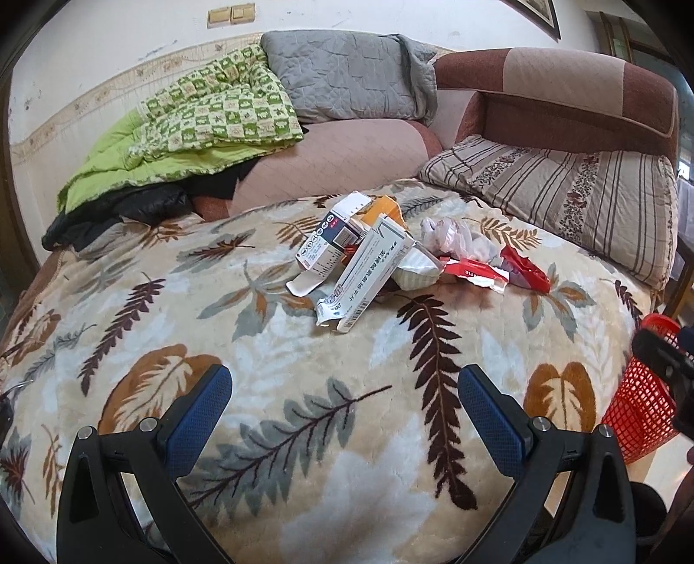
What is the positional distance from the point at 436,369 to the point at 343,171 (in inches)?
24.27

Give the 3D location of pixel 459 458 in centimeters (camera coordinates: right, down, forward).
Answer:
(8.1, 12.0, 14.9)

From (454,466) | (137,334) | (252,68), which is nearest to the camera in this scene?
(454,466)

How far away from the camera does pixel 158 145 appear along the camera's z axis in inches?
18.75

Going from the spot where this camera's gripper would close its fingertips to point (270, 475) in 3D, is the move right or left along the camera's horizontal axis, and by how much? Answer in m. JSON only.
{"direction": "left", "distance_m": 0.050}

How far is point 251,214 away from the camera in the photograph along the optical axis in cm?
57.3

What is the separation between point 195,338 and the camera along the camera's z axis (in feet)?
0.826

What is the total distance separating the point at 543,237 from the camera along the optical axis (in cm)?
42.3

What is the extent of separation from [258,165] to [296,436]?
0.636 m

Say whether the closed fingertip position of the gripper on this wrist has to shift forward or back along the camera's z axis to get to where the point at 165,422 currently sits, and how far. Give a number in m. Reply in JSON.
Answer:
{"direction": "back", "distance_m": 0.067}

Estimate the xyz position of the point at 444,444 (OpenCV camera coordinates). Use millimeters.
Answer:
(71, 112, 159)

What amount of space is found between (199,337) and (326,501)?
207 millimetres

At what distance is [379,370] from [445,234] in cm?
18.6

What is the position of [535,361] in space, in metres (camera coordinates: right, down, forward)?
(0.184, 0.070, 0.204)

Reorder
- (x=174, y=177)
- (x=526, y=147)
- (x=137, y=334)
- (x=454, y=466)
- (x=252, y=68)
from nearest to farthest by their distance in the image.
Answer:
1. (x=454, y=466)
2. (x=137, y=334)
3. (x=174, y=177)
4. (x=252, y=68)
5. (x=526, y=147)

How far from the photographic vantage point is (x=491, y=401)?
0.260ft

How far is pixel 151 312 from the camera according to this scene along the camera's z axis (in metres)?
0.287

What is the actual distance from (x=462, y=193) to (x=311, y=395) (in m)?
0.638

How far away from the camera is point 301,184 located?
25.71 inches

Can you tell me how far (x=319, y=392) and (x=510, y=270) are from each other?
276 millimetres

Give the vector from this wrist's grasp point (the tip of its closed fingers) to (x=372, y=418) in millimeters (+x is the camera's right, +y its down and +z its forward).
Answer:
(20, 61, 49)

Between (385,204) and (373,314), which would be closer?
(373,314)

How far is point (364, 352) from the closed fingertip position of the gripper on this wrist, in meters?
0.110

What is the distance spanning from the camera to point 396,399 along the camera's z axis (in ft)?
0.630

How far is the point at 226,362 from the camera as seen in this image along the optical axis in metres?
0.226

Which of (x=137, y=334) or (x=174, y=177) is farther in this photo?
(x=174, y=177)

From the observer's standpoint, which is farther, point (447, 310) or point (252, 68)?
point (252, 68)
